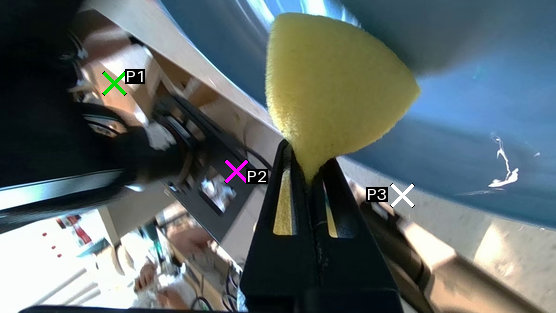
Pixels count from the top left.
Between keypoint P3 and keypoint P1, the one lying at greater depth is keypoint P1.
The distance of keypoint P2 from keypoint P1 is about 84.3 in.
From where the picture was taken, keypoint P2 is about 15.7 in away.
